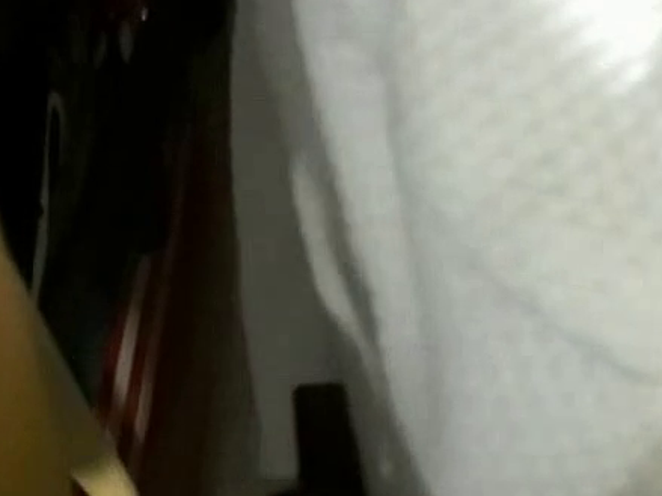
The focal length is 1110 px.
(1) Now find how far the surface at <557, 489> is from the surface at <643, 115>. A rough figure will do.
Solution: approximately 4 centimetres
(2) Judging from the image, how far is the surface at <616, 14> from the surface at <62, 59>? A rough figure will do.
Solution: approximately 37 centimetres
(3) Give the depth of the surface at <62, 59> relative to the camera. A rough figure will do.
Solution: approximately 45 centimetres
(4) How far into the scene is the surface at <557, 489>, counting from the camera? A rough figure will do.
Solution: approximately 11 centimetres
(5) Distance, the surface at <620, 335> to the surface at <594, 109>? A rough figure will do.
Solution: approximately 2 centimetres
(6) Which is further into the scene, the surface at <594, 109> or the surface at <112, 9>?
Solution: the surface at <112, 9>
(7) the camera and the surface at <616, 14> more than 5 centimetres apart?
Solution: yes
(8) Need depth of the surface at <643, 115> from the camera. A rough figure will do.
Solution: approximately 11 centimetres
